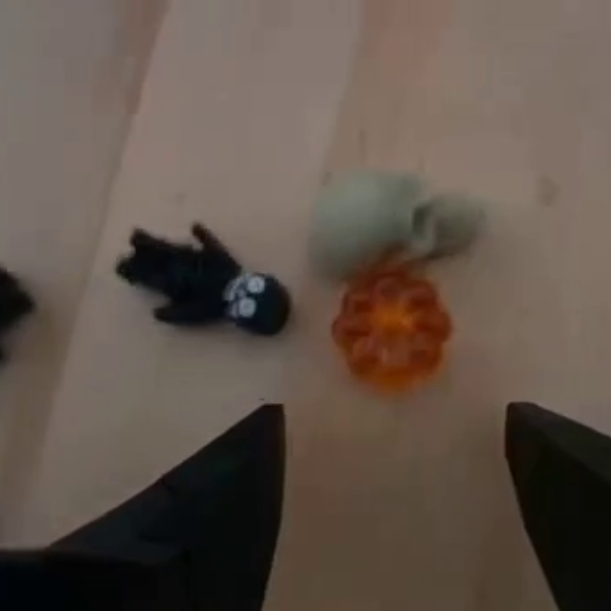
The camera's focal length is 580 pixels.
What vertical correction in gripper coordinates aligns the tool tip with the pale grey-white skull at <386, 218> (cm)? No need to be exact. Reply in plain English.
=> In the end effector's frame, the vertical correction needed to align with the pale grey-white skull at <386, 218> is 4 cm up.
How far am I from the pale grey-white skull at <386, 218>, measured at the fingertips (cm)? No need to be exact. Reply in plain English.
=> The Euclidean distance from the gripper fingertips to the pale grey-white skull at <386, 218> is 4 cm.
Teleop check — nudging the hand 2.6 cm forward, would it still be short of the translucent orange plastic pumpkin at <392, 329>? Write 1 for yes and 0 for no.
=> 0
